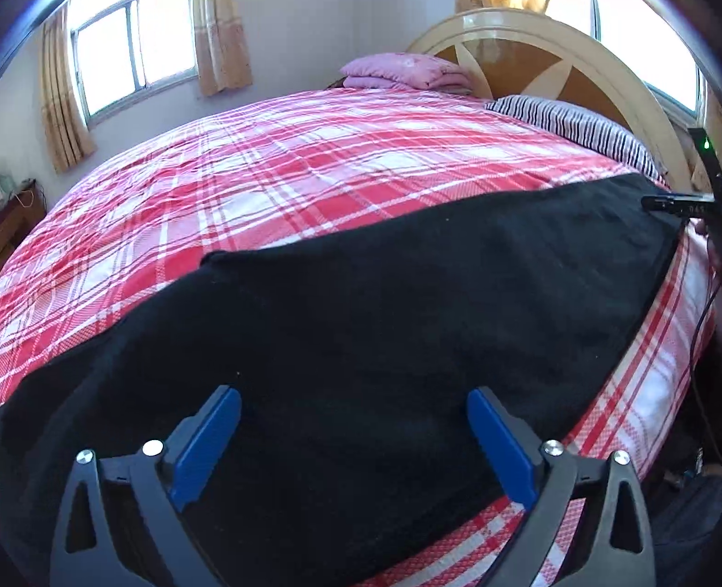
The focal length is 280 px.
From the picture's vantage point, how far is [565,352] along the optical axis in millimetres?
114

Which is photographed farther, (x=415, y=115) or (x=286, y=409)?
(x=415, y=115)

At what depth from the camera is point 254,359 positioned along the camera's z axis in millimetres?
111

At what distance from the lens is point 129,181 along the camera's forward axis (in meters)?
0.370

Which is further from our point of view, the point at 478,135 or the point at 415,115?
the point at 415,115

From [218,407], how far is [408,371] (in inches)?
2.97

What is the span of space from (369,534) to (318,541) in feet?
0.058

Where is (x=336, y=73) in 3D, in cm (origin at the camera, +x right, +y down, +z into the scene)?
(-17.8, -178.6, 176.7)

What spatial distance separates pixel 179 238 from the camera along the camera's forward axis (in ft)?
0.650

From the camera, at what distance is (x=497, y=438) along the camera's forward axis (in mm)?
76

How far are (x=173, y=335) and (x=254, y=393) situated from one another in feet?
0.167

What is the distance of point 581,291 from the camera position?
0.138 metres

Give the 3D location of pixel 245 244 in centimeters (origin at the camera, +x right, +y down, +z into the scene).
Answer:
(-8.3, -3.6, 18.9)

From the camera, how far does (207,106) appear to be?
1488mm

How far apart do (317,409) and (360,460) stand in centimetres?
2.6

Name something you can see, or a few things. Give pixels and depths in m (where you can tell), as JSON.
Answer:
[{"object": "striped pillow", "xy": [577, 123]}, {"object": "black pants", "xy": [361, 326], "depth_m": 0.124}, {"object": "folded pink blanket", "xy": [407, 75], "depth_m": 0.919}]

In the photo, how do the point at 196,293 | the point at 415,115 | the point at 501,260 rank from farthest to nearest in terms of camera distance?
1. the point at 415,115
2. the point at 501,260
3. the point at 196,293

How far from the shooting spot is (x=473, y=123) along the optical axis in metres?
0.511
